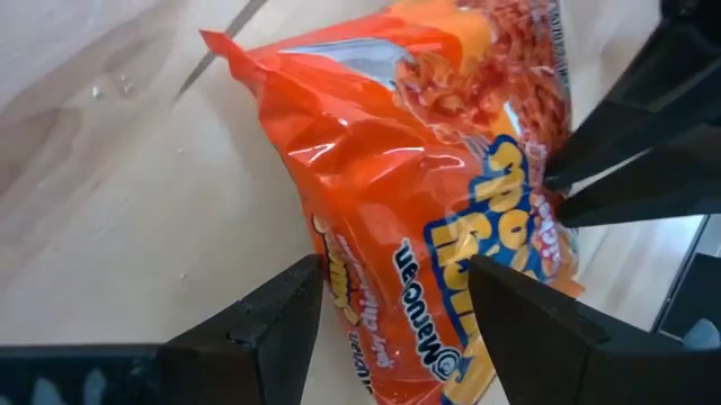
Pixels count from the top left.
[request] What lateral offset separates the orange Maruchan noodle packet from the gripper's fingertips (cm)?
[reply] Roughly 0.3 centimeters right for the orange Maruchan noodle packet.
[request] camera to the orange Maruchan noodle packet distance pls
Give it in cm.
[reply] Estimated at 9.7 centimeters.
